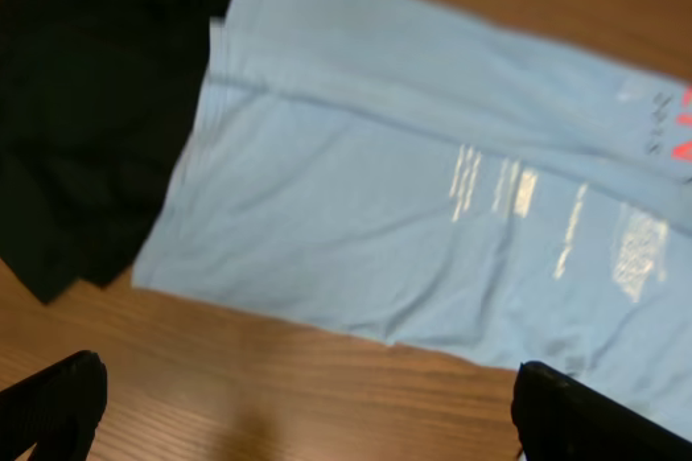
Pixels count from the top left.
To be in line with the blue fabric at (419, 205), the fingertips should slide 0.100 meters to the right.
